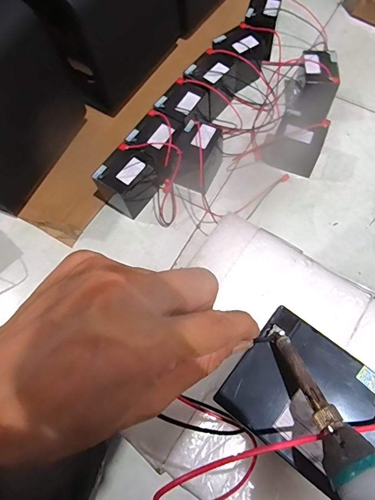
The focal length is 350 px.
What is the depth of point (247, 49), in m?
0.752
